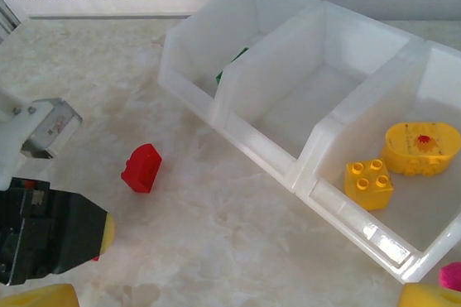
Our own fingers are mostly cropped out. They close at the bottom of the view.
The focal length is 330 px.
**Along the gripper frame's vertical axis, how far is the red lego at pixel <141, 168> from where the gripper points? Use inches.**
Down: 2.8 inches

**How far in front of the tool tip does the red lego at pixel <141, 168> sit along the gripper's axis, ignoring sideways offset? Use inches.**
~10.0 inches

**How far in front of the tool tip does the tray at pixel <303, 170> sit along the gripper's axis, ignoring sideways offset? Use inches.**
~7.6 inches

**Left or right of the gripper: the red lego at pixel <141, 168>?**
Left

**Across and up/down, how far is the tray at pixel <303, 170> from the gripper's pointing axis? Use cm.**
Right: 5.9 centimetres; down: 4.7 centimetres

